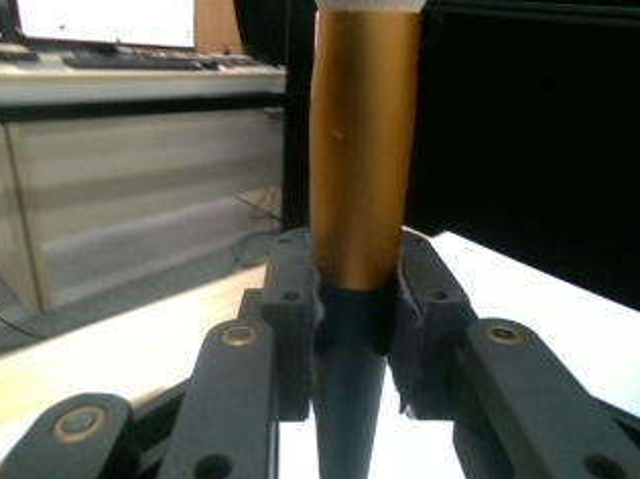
1. Compute the depth of the gold collar @ column 362, row 147 in camera coordinates. (Unit: centimetres)
7.6
2. Find the distance between the gold collar @ column 362, row 147 and the point at column 490, row 352. (Unit: centimetres)
3.9
3. Depth to the point at column 161, row 27, please. (Unit: centimetres)
162.3
4. depth check: the point at column 31, row 118 beyond the point at column 502, row 396? Write 1 for yes and 0 for no.
1
5. For this photo, is the point at column 108, row 212 or the point at column 435, row 169 closer to the camera?
point at column 435, row 169
6. From this vantage point, how far off is the point at column 415, row 275? (Unit: centimetres)
8.4
